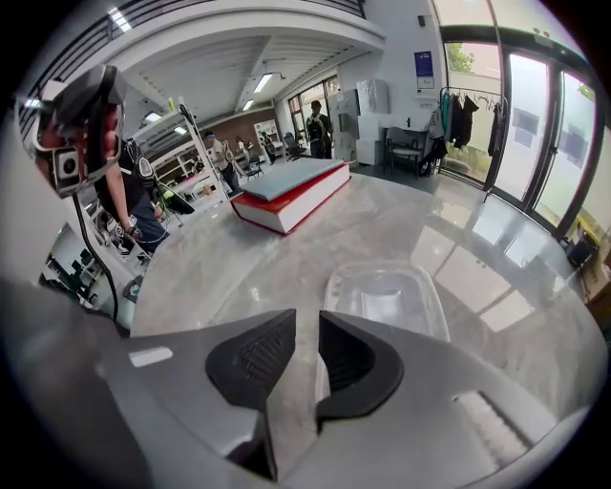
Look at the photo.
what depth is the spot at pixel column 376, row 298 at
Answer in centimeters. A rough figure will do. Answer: About 15 centimeters
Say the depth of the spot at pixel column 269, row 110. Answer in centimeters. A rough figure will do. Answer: About 418 centimeters
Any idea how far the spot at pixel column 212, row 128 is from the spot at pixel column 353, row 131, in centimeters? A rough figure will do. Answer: About 494 centimeters
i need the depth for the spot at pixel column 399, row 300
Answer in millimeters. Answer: About 140 millimeters
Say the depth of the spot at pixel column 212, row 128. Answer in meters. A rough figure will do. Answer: About 3.82 meters
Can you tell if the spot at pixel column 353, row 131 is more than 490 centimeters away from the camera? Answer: Nope
